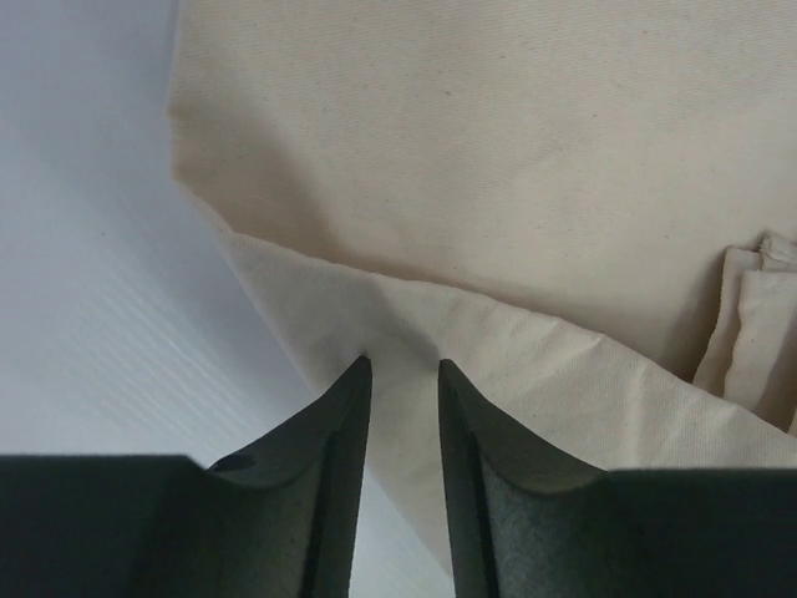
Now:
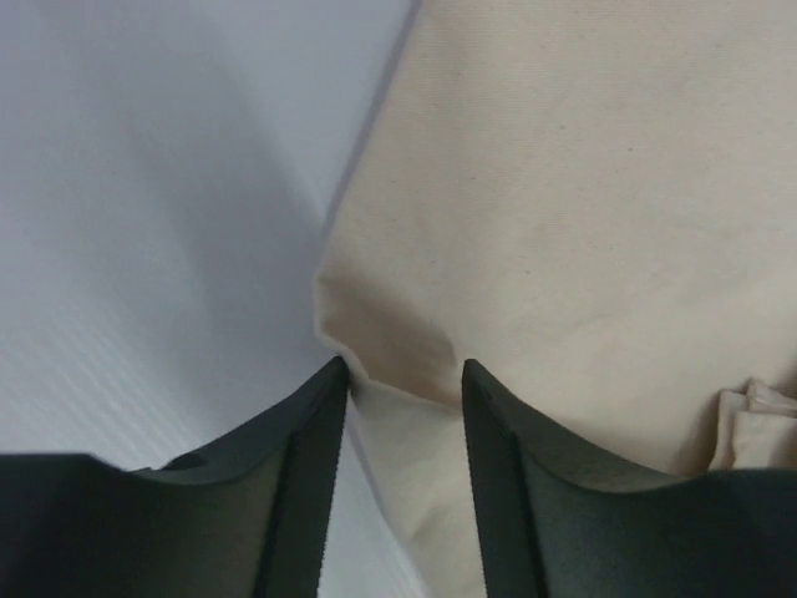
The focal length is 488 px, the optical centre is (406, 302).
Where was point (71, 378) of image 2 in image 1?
out of view
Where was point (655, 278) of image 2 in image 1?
[625, 94]
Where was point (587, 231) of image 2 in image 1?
[522, 29]
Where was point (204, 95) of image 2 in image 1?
out of view
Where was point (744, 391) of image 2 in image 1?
[756, 248]
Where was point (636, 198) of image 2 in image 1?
out of view
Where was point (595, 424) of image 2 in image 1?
[564, 293]
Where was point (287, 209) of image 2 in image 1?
[110, 19]
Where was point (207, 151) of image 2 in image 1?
out of view
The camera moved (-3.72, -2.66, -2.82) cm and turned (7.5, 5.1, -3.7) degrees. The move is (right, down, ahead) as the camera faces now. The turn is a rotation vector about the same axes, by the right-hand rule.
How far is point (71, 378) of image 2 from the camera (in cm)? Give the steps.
Match in image 1: out of view, so can't triangulate
Depth by eye ≈ 13.7 cm
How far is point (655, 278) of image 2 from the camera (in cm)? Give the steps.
Match in image 1: (625, 94)
Lens distortion: small
With the camera's turn undone = (625, 94) rotated by (-7.5, -5.1, 3.7) degrees = (577, 183)
Shift in y = 183 − 278 = -95 px
Pixels from centre = 183 − 302 = -119 px
Depth = (focal length × move down − pixels from centre × move ahead) ÷ shift = (488 × (-2.66) − (-119) × (-2.82)) ÷ (-95) = (-1298.08 − 335.58) ÷ (-95) = -1633.66 ÷ (-95) = 17.2 cm
